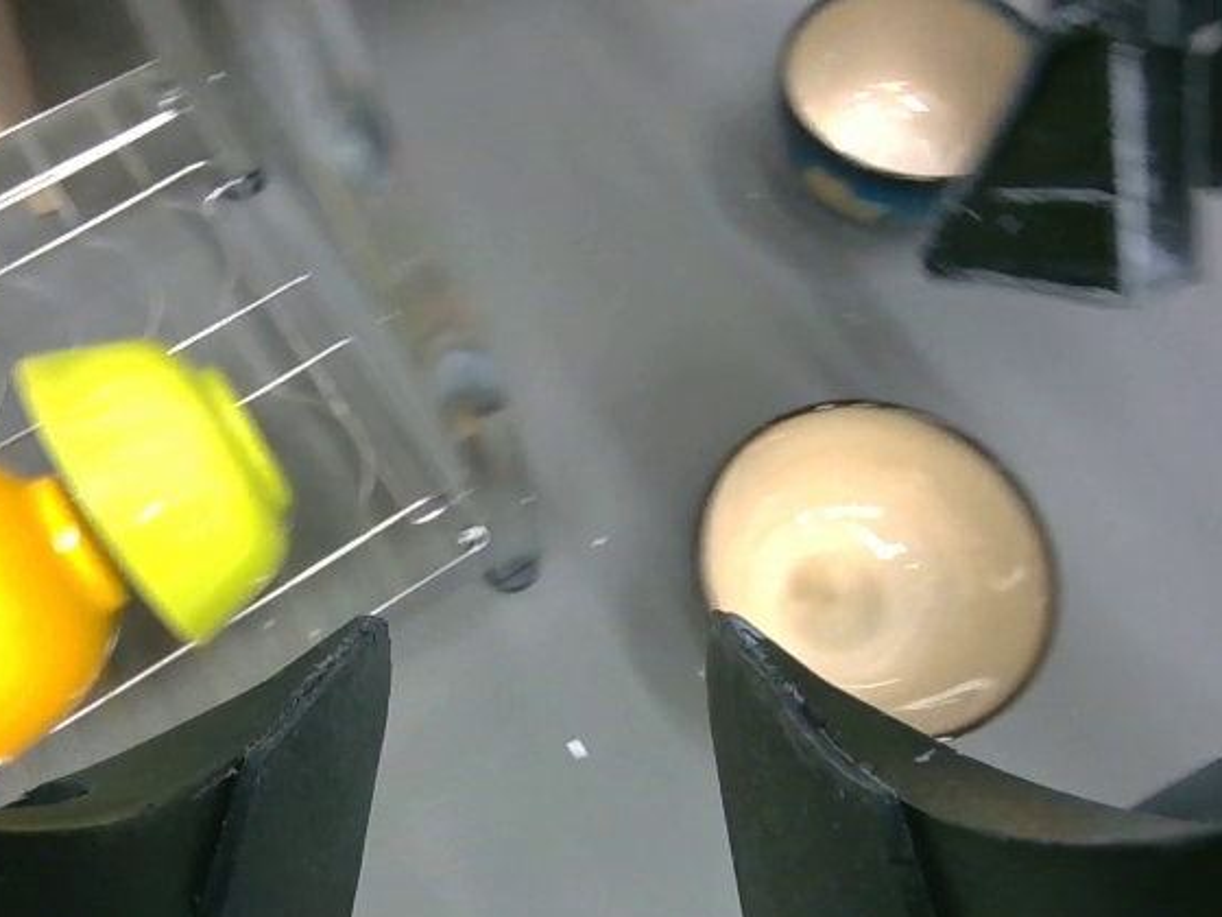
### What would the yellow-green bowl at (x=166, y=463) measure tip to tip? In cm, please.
about 9.6cm

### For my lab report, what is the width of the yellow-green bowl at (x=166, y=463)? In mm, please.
about 61mm

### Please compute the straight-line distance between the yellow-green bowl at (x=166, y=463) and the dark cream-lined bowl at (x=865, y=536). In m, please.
about 0.272m

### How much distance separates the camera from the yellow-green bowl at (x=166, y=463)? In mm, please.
about 259mm

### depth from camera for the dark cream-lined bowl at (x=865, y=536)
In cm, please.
about 35.9cm

